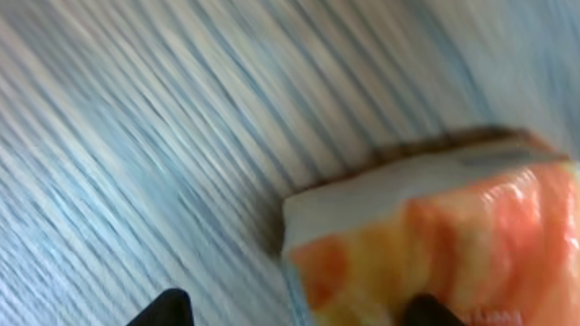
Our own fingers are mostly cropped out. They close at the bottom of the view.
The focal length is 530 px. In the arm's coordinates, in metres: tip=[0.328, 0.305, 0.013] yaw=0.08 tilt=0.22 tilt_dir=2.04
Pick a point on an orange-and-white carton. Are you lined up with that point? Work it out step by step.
Orange-and-white carton: pixel (455, 274)
Going straight down, the gripper lands at: (302, 319)
Gap right in the image ≈ 0.027 m
Gap up in the image ≈ 0.010 m
Image right, in the arm's axes = (cos(yaw), sin(yaw)) = (cos(0.08), sin(0.08)) = (0.997, 0.080)
Image up, in the arm's axes = (-sin(yaw), cos(yaw)) = (-0.080, 0.997)
Move = gap right × image right + gap up × image up = 0.027 × (0.997, 0.080) + 0.010 × (-0.080, 0.997) = (0.026, 0.012) m
Goal = tip + move = (0.328, 0.305) + (0.026, 0.012) = (0.354, 0.317) m
Length of the move = √(0.026² + 0.012²) = 0.029 m
Lined up (within 0.02 m)? 0.029 ≥ 0.02, so no
